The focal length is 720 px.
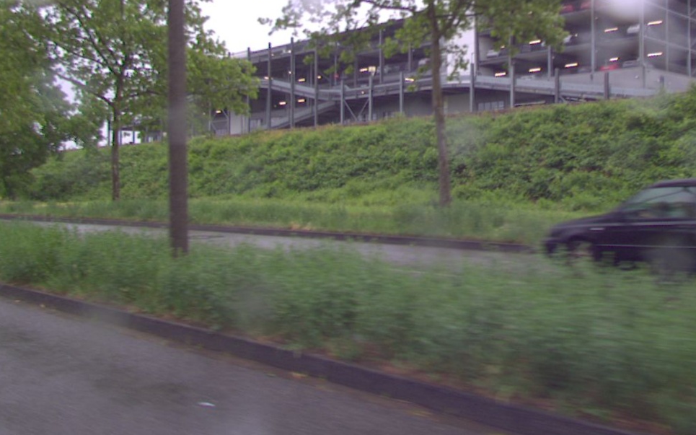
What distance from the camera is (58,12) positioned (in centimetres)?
2854

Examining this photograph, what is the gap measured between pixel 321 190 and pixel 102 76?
14732mm

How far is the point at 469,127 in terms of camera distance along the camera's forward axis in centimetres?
4138

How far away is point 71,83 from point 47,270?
70.1ft

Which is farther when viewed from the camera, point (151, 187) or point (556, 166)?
point (151, 187)

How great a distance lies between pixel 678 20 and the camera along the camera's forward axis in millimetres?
72534

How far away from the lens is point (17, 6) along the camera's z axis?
2565 cm

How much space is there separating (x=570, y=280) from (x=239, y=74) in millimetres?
18910

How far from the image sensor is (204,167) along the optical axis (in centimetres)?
5830

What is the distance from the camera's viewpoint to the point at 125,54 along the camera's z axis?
28267 mm

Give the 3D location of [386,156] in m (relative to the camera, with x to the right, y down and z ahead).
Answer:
(2.43, -3.54, 42.91)

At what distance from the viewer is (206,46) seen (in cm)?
2888

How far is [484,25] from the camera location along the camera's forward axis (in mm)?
19893

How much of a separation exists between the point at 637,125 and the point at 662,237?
24.5 meters

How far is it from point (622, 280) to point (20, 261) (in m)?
9.47

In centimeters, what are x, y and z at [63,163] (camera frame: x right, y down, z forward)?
(-3109, -602, 8439)

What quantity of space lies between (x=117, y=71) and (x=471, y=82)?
158 ft

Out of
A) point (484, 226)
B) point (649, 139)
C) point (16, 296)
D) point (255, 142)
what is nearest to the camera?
point (16, 296)

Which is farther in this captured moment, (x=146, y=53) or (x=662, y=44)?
(x=662, y=44)

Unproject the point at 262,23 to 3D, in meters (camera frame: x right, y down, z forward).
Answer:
(-2.19, -4.93, 18.94)

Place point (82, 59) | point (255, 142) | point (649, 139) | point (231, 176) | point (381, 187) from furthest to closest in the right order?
point (255, 142) → point (231, 176) → point (381, 187) → point (82, 59) → point (649, 139)

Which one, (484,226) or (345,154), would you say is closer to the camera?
(484,226)

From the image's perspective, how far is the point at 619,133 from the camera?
31.8m
